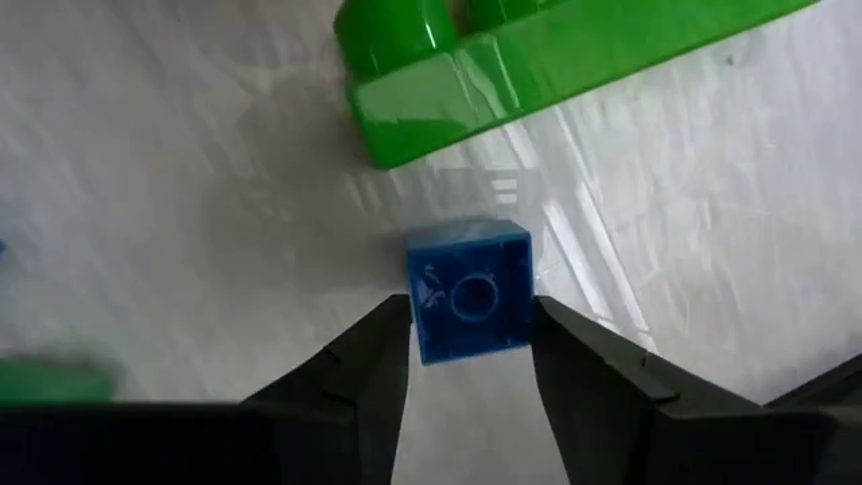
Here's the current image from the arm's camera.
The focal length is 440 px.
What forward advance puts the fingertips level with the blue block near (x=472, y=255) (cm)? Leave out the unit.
0.6
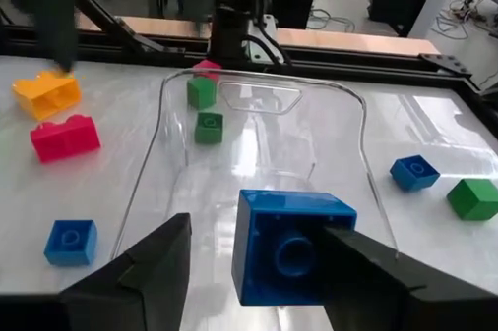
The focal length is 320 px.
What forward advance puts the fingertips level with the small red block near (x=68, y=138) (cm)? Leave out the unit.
23.4
